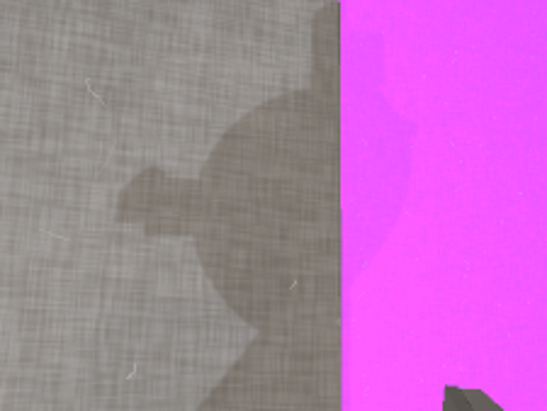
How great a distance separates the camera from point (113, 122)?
0.327m

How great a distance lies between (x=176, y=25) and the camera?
13.63 inches

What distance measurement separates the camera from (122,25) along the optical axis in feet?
1.101

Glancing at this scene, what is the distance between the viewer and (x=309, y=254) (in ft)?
1.166

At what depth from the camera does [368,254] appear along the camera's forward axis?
1.308 metres

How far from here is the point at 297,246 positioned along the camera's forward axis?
35.4 centimetres
